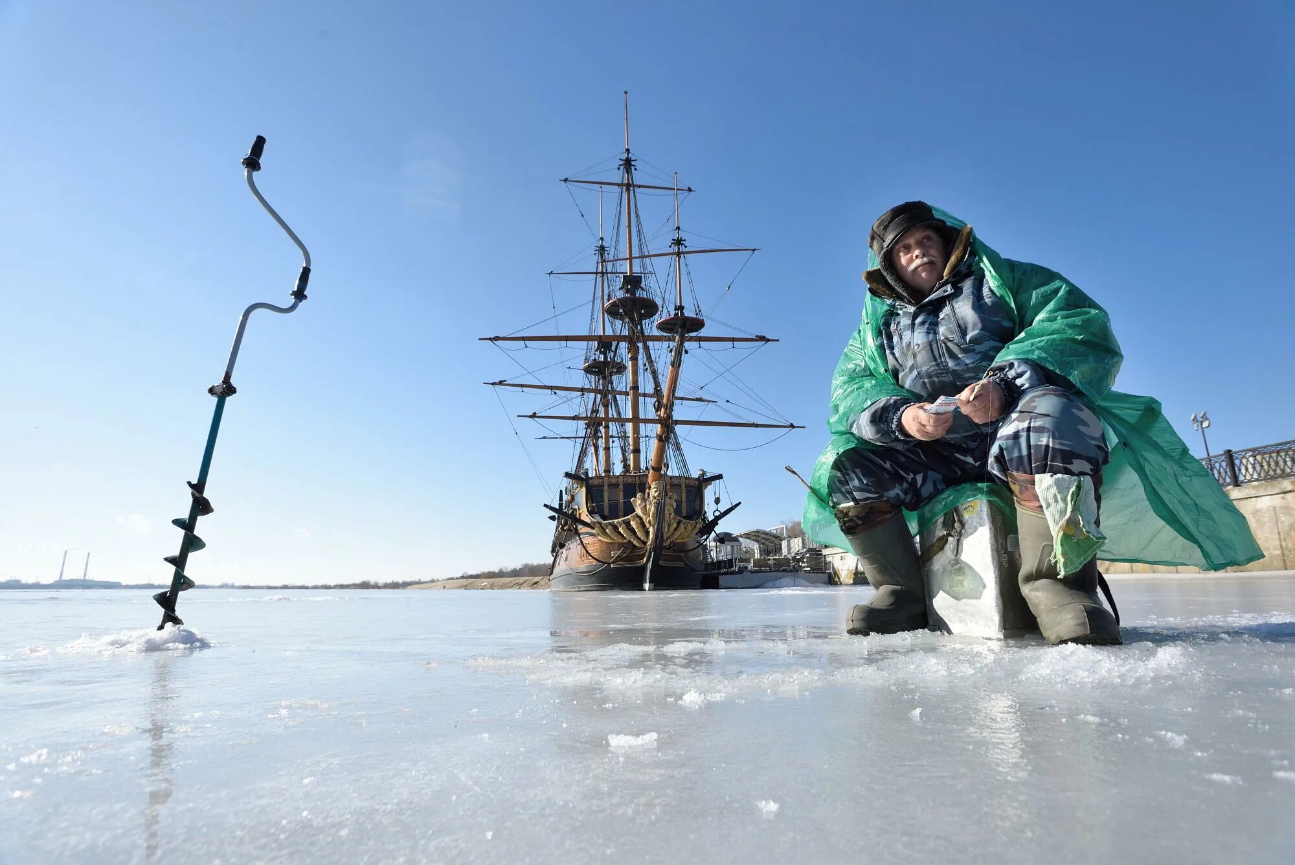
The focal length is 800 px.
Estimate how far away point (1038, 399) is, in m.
1.88
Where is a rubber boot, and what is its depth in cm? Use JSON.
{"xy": [1060, 593], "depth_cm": 180.3}
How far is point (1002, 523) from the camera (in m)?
2.06
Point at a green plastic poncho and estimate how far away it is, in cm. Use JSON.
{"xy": [1133, 427], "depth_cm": 208.9}
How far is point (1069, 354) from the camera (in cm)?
192.2
